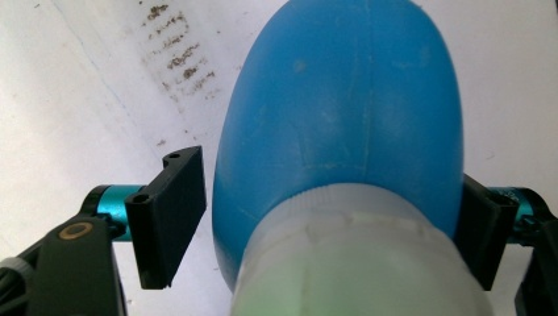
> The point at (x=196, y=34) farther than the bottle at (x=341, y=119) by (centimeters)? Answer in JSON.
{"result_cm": 13.6}
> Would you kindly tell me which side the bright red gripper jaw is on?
Neither gripper jaw is bright red; the jaws on both the left and right are black.
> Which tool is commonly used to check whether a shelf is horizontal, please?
A spirit level
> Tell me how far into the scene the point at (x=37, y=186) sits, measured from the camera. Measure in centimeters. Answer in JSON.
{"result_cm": 24.7}
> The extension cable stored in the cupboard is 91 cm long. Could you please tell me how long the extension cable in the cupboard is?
91 cm
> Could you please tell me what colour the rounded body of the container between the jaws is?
The rounded body of the container is blue.
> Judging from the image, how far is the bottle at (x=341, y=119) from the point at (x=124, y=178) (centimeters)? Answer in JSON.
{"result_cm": 22.7}
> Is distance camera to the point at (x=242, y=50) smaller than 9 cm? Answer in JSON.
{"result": false}
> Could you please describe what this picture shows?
A blue plastic bottle with a pale, whitish cap sits between two black gripper jaws with teal fittings, above a white surface with some dark smudges.
